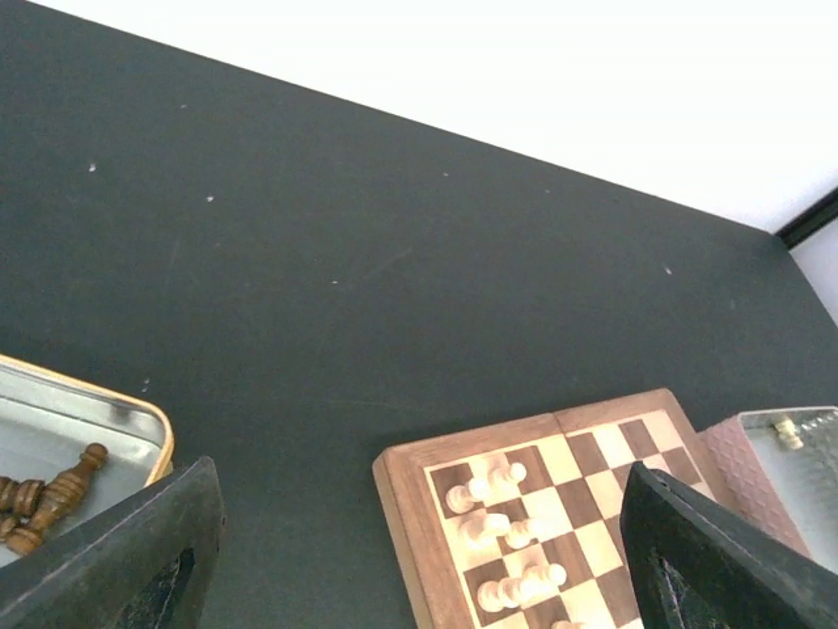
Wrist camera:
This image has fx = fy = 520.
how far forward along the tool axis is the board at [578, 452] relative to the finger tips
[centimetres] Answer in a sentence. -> That'd be 22.8 cm.
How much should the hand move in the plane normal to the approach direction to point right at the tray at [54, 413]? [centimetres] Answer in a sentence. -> You'd move 20.6 cm to the left and 9.7 cm down.
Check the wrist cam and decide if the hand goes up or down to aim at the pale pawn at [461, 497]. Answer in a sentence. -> It's down.
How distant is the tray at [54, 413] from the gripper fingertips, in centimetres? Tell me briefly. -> roughly 27.5 cm
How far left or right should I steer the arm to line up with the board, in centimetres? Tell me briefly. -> Should be 11.2 cm to the right.
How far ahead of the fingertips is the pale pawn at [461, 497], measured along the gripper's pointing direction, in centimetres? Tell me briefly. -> Estimated 16.0 cm.
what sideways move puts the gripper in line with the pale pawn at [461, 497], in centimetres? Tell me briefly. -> Something like 2.1 cm to the right.
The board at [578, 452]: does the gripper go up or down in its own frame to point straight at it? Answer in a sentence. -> Go down.
